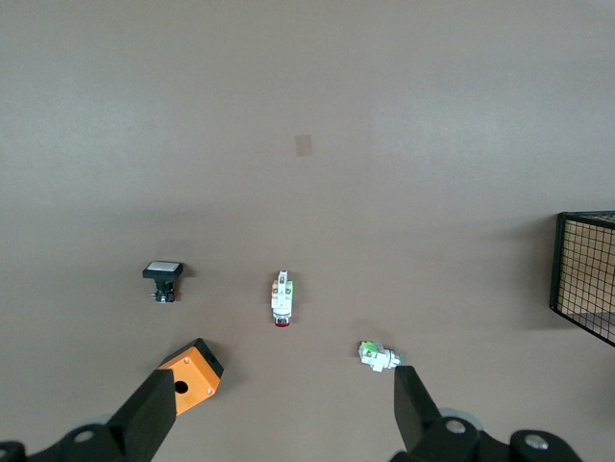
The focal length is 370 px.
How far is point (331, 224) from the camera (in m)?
0.564
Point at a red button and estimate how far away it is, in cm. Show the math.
Position in the image: (282, 299)
Opposite edges: (282, 270), (282, 326)
Apparent size = 326 - 270 = 56 px
True size ≈ 8.4 cm
Depth = focal length × true size / apparent size = 370 × 8.4 / 56 = 55.5 cm
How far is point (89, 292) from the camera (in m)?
0.583
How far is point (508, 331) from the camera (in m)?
0.599
